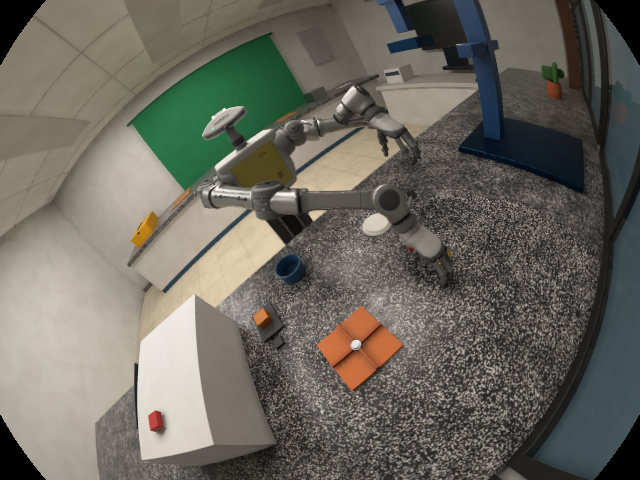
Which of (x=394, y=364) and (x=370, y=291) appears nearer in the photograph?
(x=394, y=364)

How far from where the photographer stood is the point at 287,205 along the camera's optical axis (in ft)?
1.89

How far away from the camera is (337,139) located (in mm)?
3860

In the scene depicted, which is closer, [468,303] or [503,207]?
[468,303]

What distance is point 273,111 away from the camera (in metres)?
3.80

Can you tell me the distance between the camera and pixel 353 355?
0.50 meters

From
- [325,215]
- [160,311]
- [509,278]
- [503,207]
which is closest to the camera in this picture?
[509,278]

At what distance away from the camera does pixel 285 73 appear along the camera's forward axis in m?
3.52

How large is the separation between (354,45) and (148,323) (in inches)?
297.10

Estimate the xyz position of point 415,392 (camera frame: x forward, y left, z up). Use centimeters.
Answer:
(37.9, -21.6, -34.4)

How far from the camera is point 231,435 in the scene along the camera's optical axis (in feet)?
1.05

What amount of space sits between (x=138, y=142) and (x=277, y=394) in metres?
4.50

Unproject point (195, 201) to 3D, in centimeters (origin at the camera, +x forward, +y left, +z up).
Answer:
(302.3, 194.8, 60.3)

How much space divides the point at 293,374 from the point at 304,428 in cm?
16.4

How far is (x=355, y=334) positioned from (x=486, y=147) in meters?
0.96

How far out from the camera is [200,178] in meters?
3.50

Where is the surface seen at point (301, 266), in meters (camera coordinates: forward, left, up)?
(0.767, 0.065, -0.093)

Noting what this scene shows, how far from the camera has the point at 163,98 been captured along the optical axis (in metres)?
2.60

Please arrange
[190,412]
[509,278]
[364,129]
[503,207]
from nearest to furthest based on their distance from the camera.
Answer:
[190,412] → [509,278] → [503,207] → [364,129]

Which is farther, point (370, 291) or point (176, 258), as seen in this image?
point (176, 258)

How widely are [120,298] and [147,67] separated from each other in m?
4.12

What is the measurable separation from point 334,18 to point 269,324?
6218mm

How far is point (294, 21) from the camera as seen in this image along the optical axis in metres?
3.05
